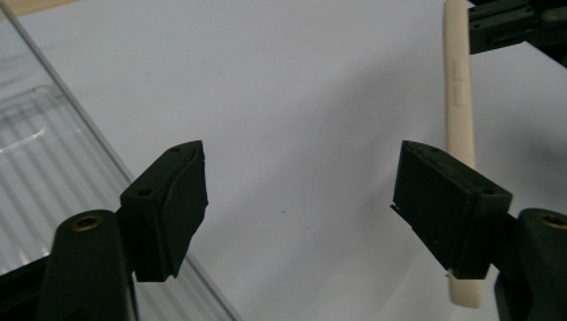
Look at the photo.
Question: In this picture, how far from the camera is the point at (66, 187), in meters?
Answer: 0.195 meters.

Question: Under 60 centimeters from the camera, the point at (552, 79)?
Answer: Yes.

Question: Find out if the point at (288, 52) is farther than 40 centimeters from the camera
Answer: No.

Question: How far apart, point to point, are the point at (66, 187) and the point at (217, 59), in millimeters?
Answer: 166 millimeters.

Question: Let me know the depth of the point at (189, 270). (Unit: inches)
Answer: 7.5 inches.

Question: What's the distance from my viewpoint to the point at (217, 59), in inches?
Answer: 11.0 inches.

